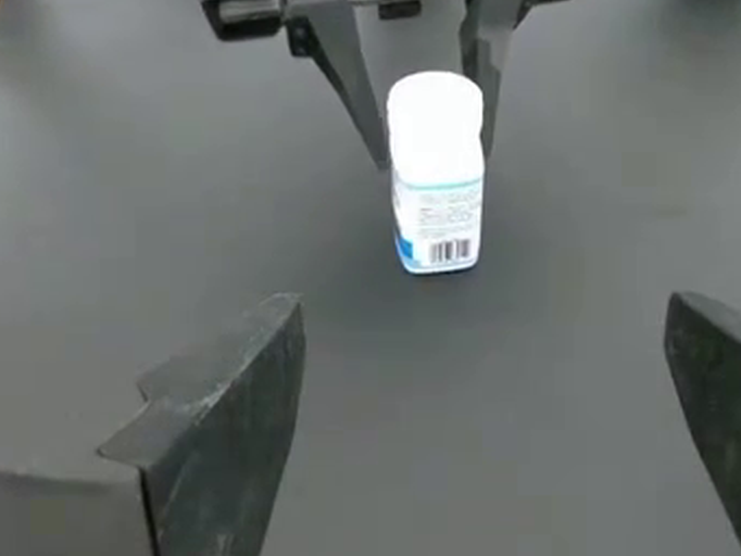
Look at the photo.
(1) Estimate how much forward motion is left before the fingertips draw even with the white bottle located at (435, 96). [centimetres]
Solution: 19.0 cm more.
